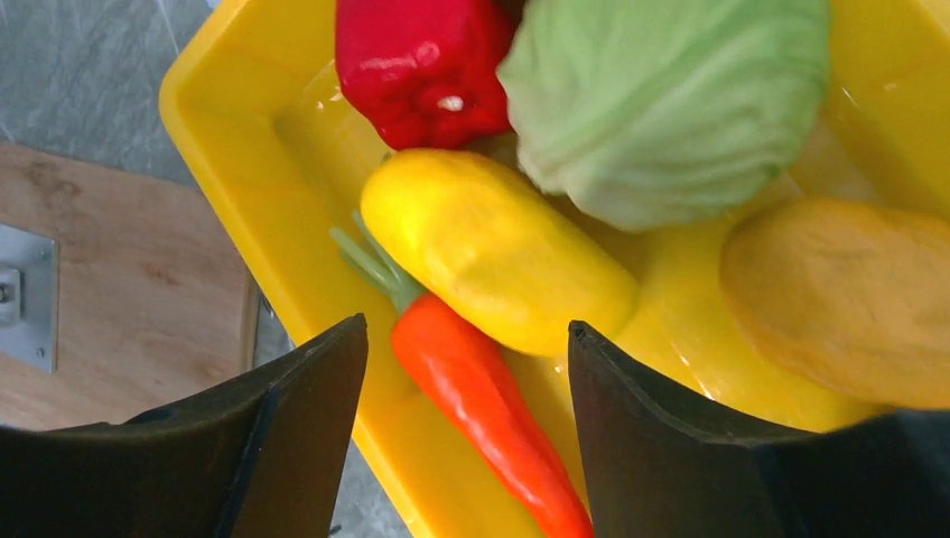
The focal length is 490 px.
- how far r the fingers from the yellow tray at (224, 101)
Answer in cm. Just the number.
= 17.7
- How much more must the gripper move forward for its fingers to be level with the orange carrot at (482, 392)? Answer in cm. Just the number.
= 1.1
